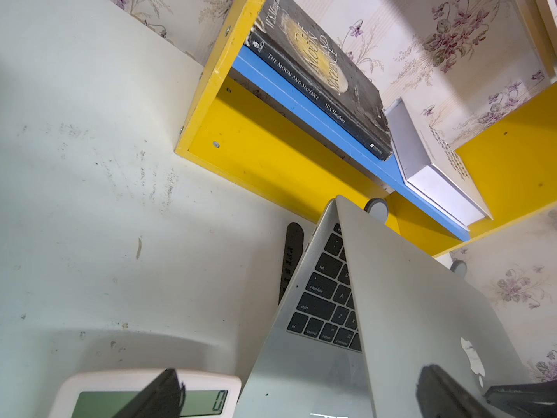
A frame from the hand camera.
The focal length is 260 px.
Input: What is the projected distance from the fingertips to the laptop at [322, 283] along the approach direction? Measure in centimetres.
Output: Approximately 11.6 centimetres.
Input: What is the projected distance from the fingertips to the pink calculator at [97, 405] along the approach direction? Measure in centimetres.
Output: Approximately 3.9 centimetres.
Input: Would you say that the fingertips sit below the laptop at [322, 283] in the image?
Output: Yes.
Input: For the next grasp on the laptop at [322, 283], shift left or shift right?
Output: Right.
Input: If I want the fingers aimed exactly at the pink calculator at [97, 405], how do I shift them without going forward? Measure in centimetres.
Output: Left: 13.1 centimetres, down: 8.0 centimetres.
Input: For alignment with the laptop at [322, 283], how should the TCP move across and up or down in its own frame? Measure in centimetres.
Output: Right: 1.6 centimetres, down: 4.9 centimetres.
